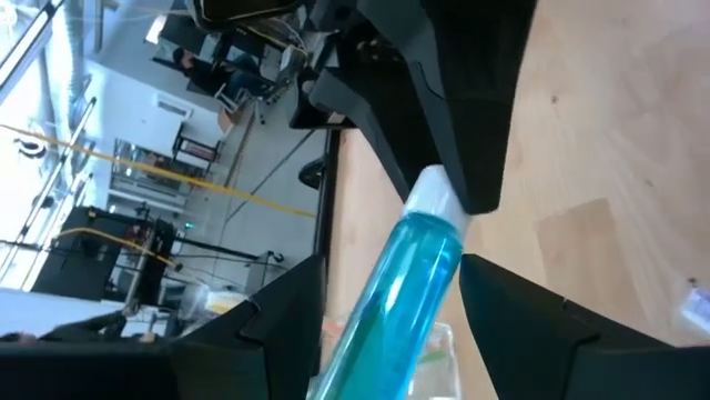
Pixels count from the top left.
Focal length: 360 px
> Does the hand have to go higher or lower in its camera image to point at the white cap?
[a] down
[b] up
b
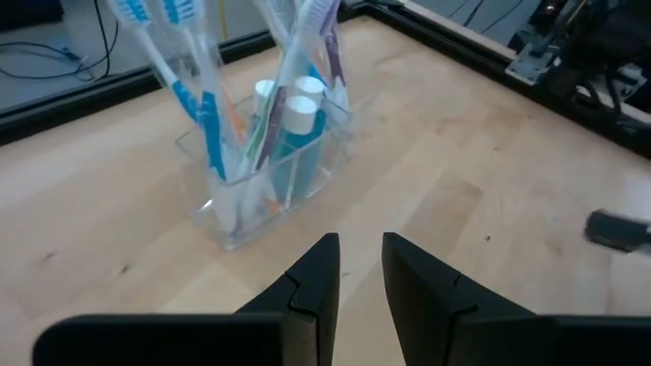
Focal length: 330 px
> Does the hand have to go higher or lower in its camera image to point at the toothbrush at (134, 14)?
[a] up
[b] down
a
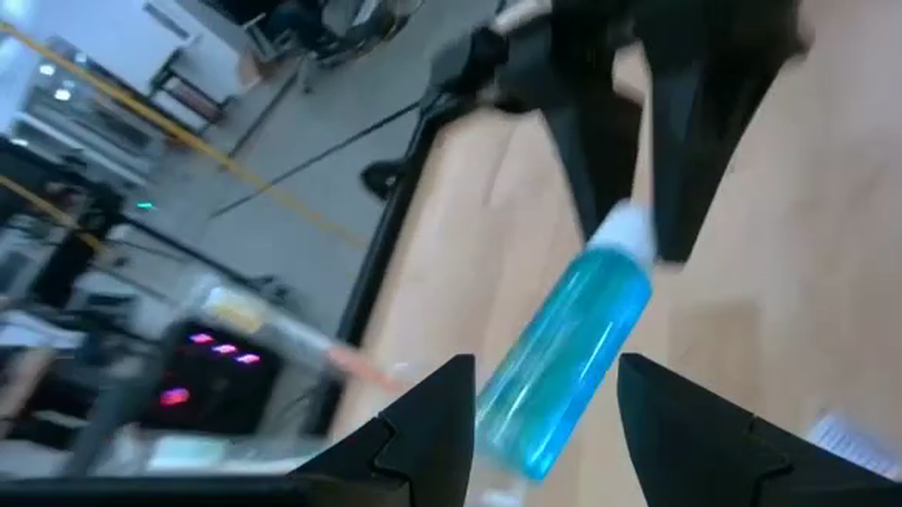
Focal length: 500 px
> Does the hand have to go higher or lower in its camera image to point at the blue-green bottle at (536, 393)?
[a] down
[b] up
a
